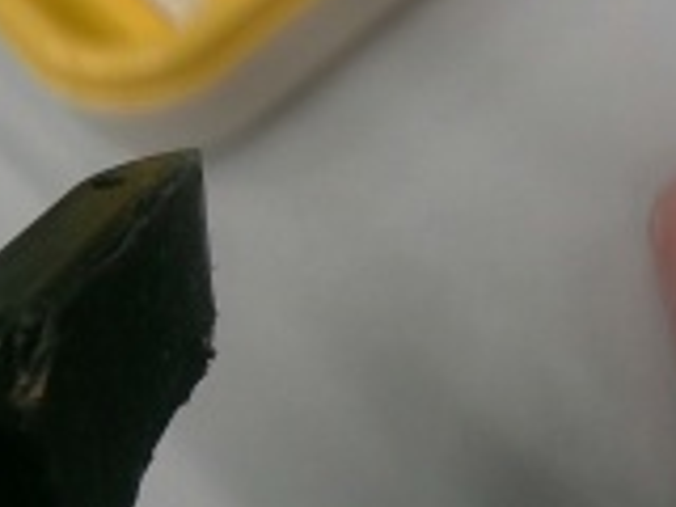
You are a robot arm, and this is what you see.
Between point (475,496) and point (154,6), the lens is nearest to point (475,496).
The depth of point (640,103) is 173 millimetres.
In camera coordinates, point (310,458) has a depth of 161 millimetres.
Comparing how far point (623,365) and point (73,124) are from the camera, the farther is point (73,124).
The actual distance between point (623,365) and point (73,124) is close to 117 millimetres.
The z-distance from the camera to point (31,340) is 68 millimetres.
